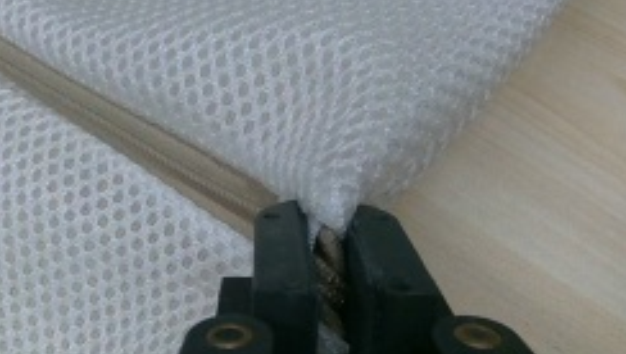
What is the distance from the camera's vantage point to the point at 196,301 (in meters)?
0.133

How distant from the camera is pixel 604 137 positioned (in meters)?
0.191

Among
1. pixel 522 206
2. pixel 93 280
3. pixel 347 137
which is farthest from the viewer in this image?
pixel 522 206

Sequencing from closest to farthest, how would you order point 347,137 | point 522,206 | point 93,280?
point 347,137 → point 93,280 → point 522,206

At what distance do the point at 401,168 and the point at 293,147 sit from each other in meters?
0.025

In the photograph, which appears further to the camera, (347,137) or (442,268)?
(442,268)

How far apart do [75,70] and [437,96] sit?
95mm

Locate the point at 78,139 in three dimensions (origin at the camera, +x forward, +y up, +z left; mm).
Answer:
(157, 11, 68)

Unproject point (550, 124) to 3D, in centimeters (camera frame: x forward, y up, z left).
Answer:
(19.1, 1.7, -7.8)

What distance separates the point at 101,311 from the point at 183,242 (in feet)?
0.102

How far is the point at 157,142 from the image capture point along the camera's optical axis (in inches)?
6.01

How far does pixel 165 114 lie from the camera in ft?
0.448

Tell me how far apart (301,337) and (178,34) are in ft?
0.288

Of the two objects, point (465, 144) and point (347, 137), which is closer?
point (347, 137)

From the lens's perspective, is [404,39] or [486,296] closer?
[404,39]

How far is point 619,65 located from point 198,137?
150 mm

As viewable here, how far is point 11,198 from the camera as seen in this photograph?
15.6 cm

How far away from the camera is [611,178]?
186 mm

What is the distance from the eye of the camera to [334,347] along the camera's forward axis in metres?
0.097

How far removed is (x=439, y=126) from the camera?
0.426 ft

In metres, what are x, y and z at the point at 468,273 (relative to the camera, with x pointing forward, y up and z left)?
(0.173, -0.030, -0.047)

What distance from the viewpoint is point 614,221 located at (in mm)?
181

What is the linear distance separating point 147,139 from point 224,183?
0.094 ft
